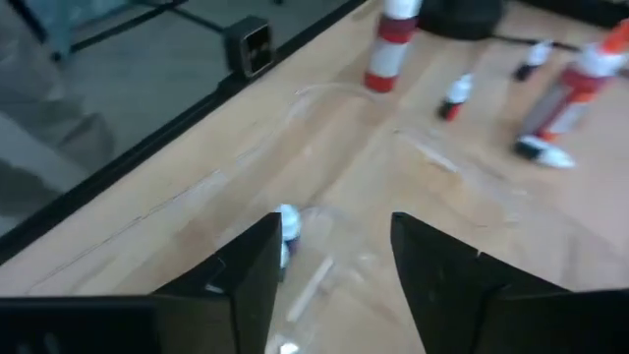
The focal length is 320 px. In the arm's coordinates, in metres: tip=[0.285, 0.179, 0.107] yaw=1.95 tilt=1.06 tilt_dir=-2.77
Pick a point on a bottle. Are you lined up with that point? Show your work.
Bottle: pixel (557, 111)
Spot straight below the gripper: (326, 325)
Gap right in the image ≈ 0.205 m
Gap up in the image ≈ 0.167 m
Image right, in the arm's axes = (cos(yaw), sin(yaw)) = (cos(1.95), sin(1.95)) = (-0.370, 0.929)
Image up, in the arm's axes = (-sin(yaw), cos(yaw)) = (-0.929, -0.370)
Move = gap right × image right + gap up × image up = 0.205 × (-0.370, 0.929) + 0.167 × (-0.929, -0.370) = (-0.231, 0.129) m
New position = tip + move = (0.285, 0.179) + (-0.231, 0.129) = (0.054, 0.308) m
Length of the move = √((-0.231)² + 0.129²) = 0.265 m
Lined up (within 0.02 m)? 0.265 ≥ 0.02, so no
